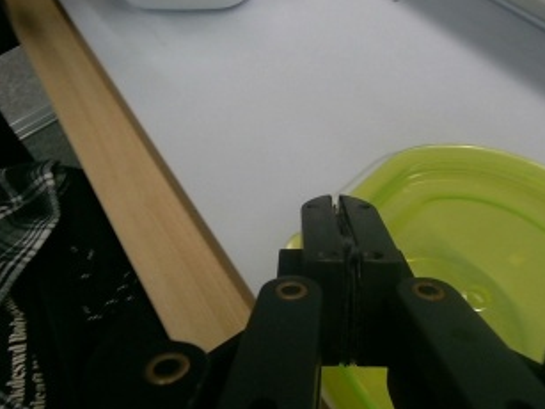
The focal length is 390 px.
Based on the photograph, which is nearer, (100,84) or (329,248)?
(329,248)

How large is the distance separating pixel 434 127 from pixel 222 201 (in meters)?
0.127

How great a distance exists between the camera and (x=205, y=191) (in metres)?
0.219

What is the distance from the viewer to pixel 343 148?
0.218m

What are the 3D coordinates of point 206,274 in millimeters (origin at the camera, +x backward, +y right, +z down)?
(-216, -36, 39)

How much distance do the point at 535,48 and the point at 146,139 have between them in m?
0.257

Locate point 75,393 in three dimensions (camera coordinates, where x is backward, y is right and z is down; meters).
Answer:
(-0.229, -0.112, 0.109)

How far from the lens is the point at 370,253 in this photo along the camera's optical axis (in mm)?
81

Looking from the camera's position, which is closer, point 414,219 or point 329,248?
point 329,248

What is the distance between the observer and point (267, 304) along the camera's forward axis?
6.9cm

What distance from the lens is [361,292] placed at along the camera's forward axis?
0.257 feet

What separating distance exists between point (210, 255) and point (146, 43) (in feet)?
0.550

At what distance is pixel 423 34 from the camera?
0.248 metres

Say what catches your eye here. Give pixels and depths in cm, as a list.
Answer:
- green lid (540, 258): 16.4 cm

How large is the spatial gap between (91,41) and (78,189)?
0.110 metres

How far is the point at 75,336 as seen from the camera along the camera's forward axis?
0.824 feet

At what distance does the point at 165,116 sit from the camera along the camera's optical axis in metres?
0.250
